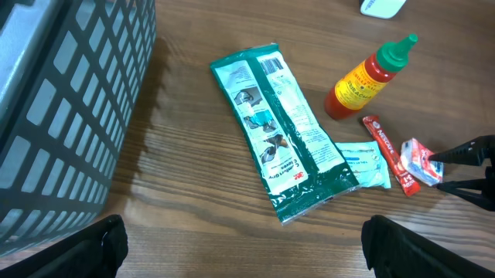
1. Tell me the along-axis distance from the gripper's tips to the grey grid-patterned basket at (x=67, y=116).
0.108 metres in the pointing direction.
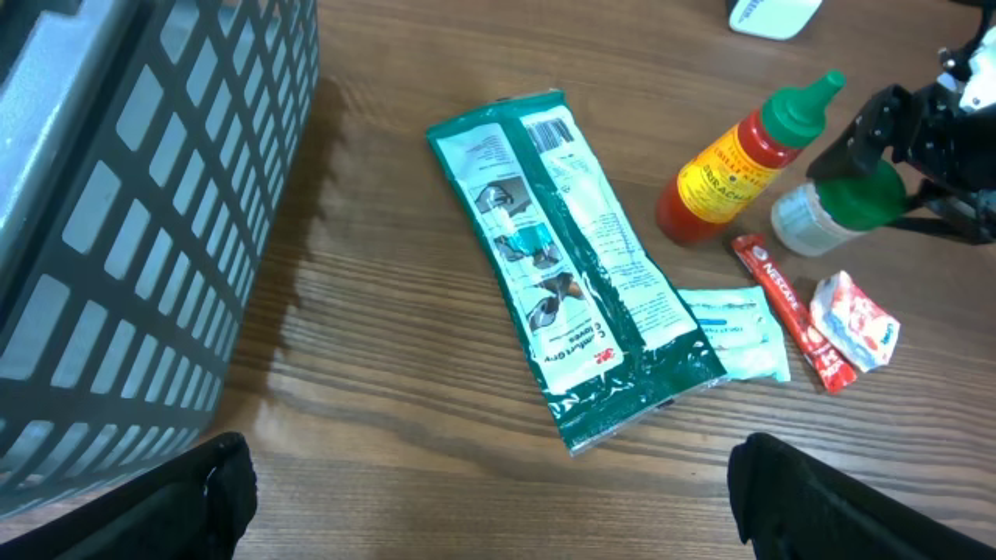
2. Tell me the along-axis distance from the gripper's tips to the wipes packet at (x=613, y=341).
0.249 metres in the pointing direction.
